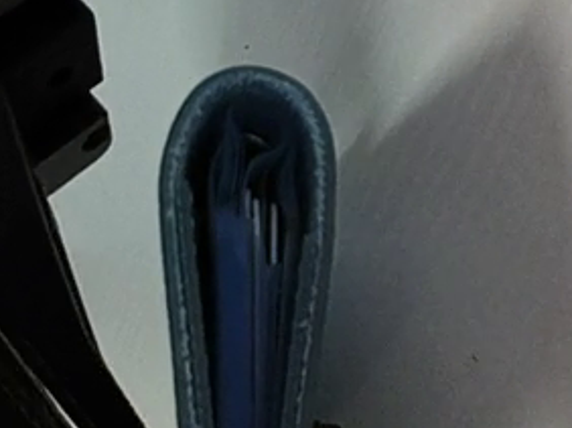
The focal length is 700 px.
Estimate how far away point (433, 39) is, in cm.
12.5
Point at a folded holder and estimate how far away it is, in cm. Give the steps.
Location: (248, 276)
Edges: (169, 333), (317, 333)
Size in pixels = 317 - 169 = 148 px
Actual size ≈ 1.6 cm
Distance from the camera = focal length × actual size / size in pixels = 700 × 1.6 / 148 = 7.6 cm
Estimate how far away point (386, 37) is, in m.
0.136
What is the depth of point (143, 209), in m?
0.232
